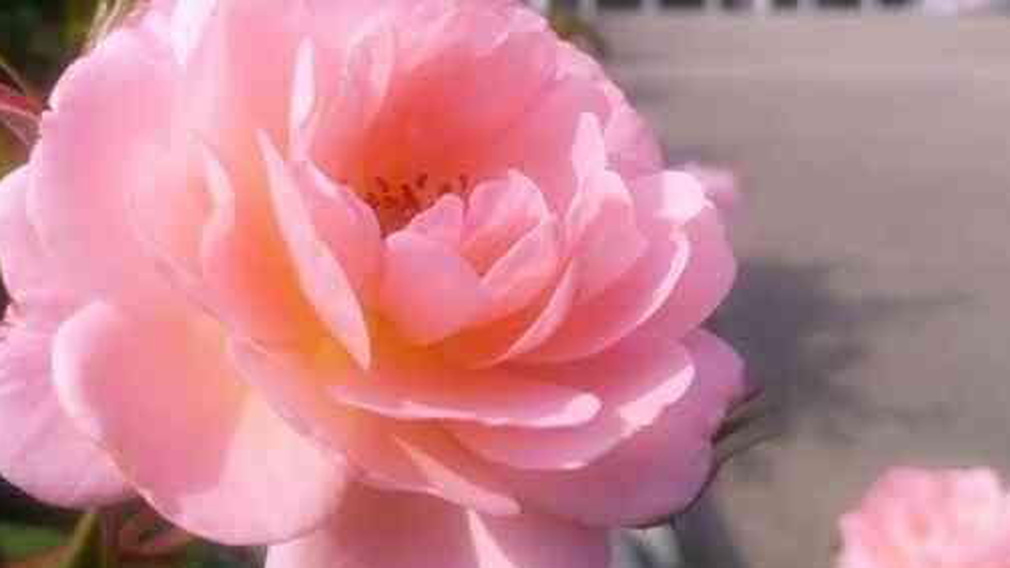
Measure the width of the pink rose at <362, 310> from the image. Give it in meters. Just the number.
0.087
What is the depth value of the pink rose at <362, 310>? Give it in meters. Just the number.
0.356
